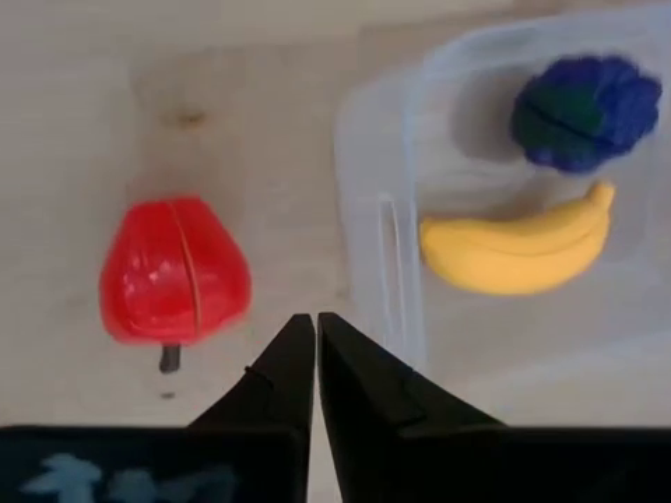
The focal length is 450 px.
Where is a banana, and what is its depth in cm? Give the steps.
Position in the image: (516, 248)
Edges: (427, 266), (608, 228)
Span in the image = √((608 - 427)² + (266 - 228)²) = 185 px
Actual span ≈ 8.6 cm
Distance = focal length × actual span / span in the image = 450 × 8.6 / 185 = 20.9 cm
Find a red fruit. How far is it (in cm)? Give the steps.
Position in the image: (171, 275)
Edges: (175, 197), (175, 345)
Span in the image = 345 - 197 = 148 px
Actual span ≈ 5.4 cm
Distance = focal length × actual span / span in the image = 450 × 5.4 / 148 = 16.4 cm
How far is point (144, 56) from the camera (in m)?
0.18
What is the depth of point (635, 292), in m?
0.27
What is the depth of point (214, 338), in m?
0.22
